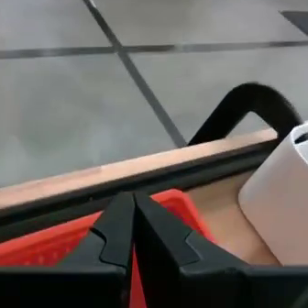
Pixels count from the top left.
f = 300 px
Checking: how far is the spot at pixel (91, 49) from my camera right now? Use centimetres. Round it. It's roughly 182 cm from the lens.
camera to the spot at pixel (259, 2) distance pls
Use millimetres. Somewhere near 3320 mm.
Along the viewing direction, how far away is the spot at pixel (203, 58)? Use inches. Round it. Estimated at 87 in.
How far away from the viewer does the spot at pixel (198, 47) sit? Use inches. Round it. Depth: 90 in.
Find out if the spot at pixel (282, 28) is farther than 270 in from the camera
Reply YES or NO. NO.
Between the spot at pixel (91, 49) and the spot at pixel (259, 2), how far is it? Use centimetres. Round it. 233 cm
